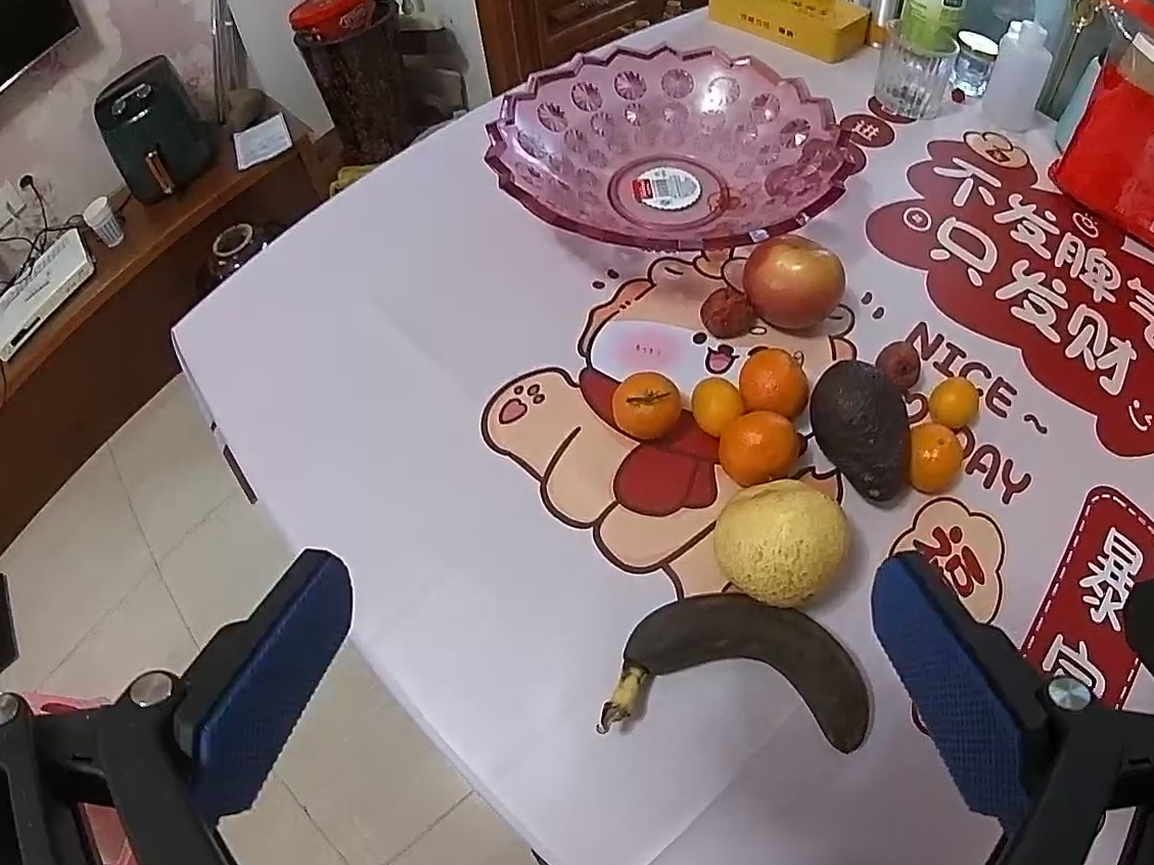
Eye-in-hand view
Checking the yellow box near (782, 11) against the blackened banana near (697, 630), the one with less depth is the blackened banana.
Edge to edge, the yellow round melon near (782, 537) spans 2 inches.
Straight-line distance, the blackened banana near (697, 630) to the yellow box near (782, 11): 26 inches.
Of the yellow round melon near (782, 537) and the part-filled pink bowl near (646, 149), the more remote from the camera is the part-filled pink bowl.
